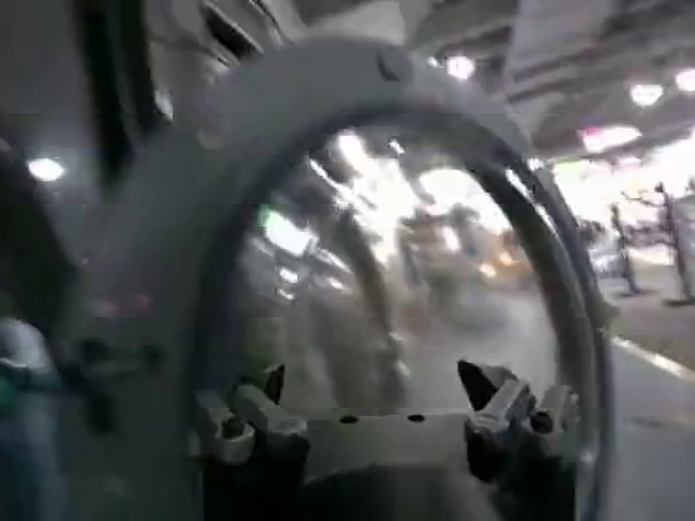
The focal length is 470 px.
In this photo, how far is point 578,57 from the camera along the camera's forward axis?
18.285 ft

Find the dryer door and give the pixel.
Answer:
(184, 213)

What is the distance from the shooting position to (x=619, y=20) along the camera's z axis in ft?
16.299

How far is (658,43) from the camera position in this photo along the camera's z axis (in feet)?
15.345

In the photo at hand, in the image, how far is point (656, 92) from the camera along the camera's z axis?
15.699ft
